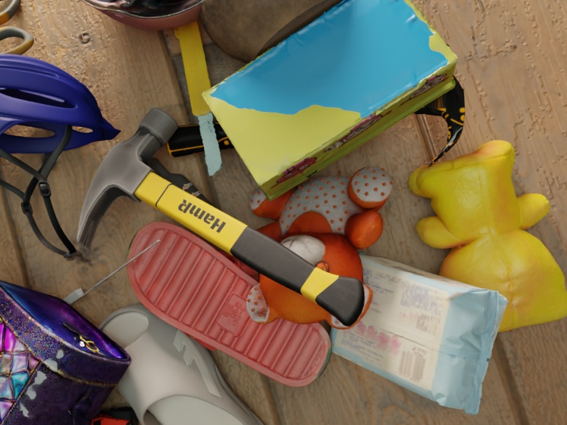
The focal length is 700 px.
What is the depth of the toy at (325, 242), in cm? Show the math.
Edge pixels: (337, 175), (337, 327)
Actual size across the line of sight ≈ 15.5 cm
Size in pixels = 327 - 175 = 152 px
Distance = focal length * actual size / size in pixels = 700 * 15.5 / 152 = 71.4 cm
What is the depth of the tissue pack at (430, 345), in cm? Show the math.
Edge pixels: (331, 332), (484, 377)
Actual size across the line of sight ≈ 15.8 cm
Size in pixels = sqrt((484 - 331)^2 + (377 - 332)^2) = 159 px
Distance = focal length * actual size / size in pixels = 700 * 15.8 / 159 = 69.6 cm
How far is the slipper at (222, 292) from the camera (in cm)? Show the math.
Edge pixels: (130, 245), (321, 373)
Actual size across the line of sight ≈ 25.3 cm
Size in pixels = sqrt((321 - 130)^2 + (373 - 245)^2) = 230 px
Distance = focal length * actual size / size in pixels = 700 * 25.3 / 230 = 77.0 cm
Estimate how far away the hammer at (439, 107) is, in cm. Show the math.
Edge pixels: (181, 86), (464, 105)
Actual size across the line of sight ≈ 30.4 cm
Size in pixels = sqrt((464 - 181)^2 + (105 - 86)^2) = 284 px
Distance = focal length * actual size / size in pixels = 700 * 30.4 / 284 = 74.9 cm
